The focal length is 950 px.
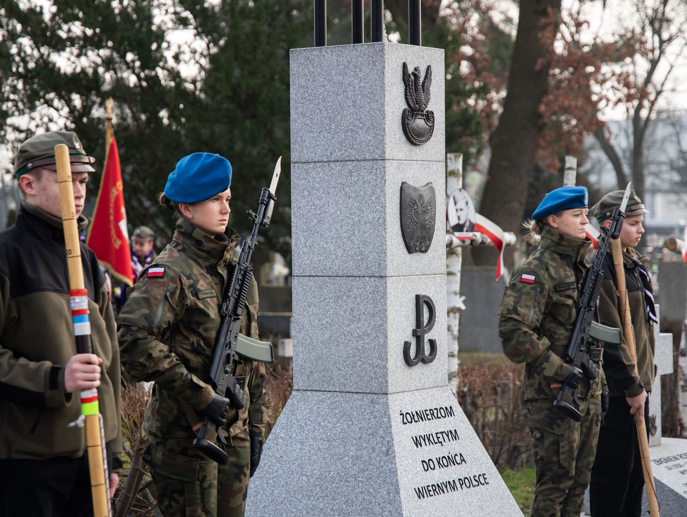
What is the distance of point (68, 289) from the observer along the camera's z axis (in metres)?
3.46

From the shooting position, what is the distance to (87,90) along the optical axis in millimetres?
13398

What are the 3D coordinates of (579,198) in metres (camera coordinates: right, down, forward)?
(1.36, -0.35, 5.49)

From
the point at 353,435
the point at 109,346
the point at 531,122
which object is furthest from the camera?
the point at 531,122

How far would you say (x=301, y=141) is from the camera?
546 cm

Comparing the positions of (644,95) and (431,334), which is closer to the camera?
(431,334)

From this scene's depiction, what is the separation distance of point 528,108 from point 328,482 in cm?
1285

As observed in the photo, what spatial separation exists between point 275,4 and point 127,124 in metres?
2.88

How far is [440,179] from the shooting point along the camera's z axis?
5.64m

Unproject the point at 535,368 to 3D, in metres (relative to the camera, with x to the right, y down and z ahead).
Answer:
(1.08, 0.62, 5.37)

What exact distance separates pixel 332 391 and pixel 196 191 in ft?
5.73

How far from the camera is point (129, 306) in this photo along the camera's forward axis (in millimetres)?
3863

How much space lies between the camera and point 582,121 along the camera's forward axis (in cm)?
1855

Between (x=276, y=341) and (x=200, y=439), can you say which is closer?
(x=200, y=439)

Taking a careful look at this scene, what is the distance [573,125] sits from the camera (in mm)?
19266

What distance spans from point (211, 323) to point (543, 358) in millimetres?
2092

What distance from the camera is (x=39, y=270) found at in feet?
11.1

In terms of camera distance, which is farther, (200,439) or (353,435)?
(353,435)

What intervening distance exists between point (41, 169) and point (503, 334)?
2807 mm

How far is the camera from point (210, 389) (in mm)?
3863

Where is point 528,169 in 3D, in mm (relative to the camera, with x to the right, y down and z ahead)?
(3320, -1597, 17109)

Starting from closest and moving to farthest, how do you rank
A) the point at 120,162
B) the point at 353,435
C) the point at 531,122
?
the point at 353,435 → the point at 120,162 → the point at 531,122

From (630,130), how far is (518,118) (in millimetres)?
21842
